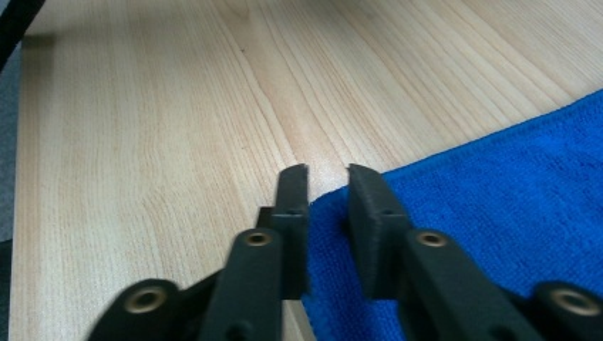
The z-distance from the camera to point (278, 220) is 0.075 metres.
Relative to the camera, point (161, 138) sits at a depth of 0.147 metres.
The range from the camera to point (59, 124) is 0.152 metres.
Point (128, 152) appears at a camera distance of 0.143 metres.
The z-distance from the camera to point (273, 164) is 0.140 metres.
